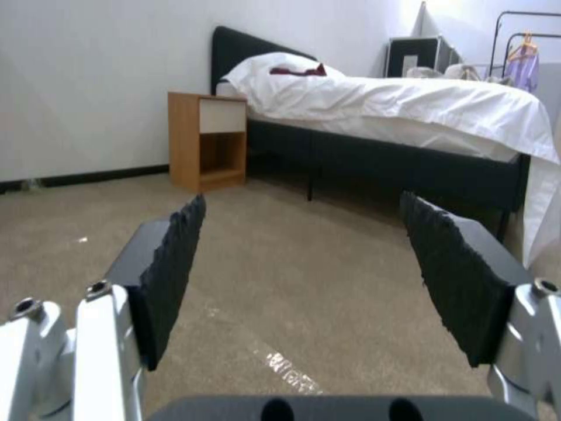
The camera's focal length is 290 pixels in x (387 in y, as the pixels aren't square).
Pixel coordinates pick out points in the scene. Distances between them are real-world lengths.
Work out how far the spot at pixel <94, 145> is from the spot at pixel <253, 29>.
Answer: Close to 1.49 m.
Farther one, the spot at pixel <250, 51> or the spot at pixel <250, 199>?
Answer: I think the spot at pixel <250, 51>.
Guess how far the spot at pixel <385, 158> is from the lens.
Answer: 1.43 m or so.
